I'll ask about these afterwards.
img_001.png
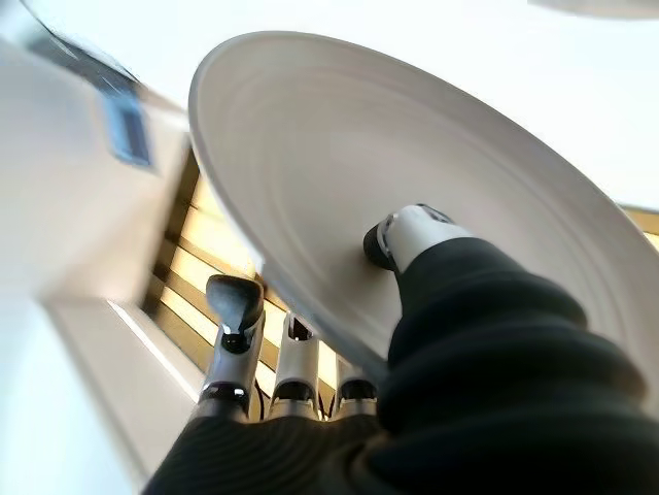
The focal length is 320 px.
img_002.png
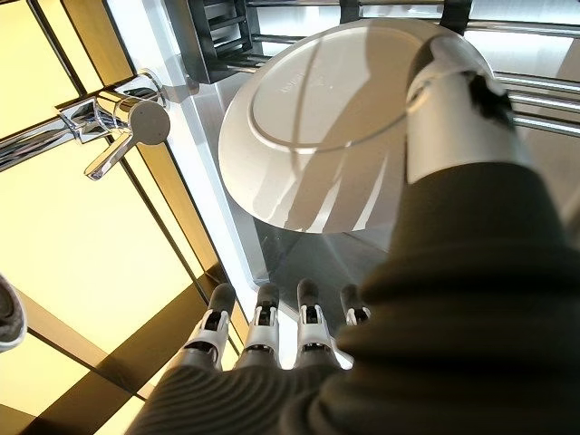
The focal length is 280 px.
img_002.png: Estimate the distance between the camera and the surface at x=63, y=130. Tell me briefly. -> Roughly 0.295 m from the viewpoint.
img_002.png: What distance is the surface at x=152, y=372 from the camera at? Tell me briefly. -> Depth: 0.546 m.
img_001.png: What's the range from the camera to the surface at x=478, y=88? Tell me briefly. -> Somewhere near 0.320 m.
